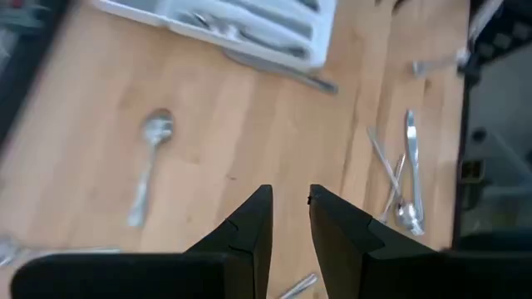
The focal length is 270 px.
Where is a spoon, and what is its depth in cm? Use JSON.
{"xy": [158, 124], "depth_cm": 40.4}
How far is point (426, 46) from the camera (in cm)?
55.5
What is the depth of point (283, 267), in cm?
41.4
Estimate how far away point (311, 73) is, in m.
0.485
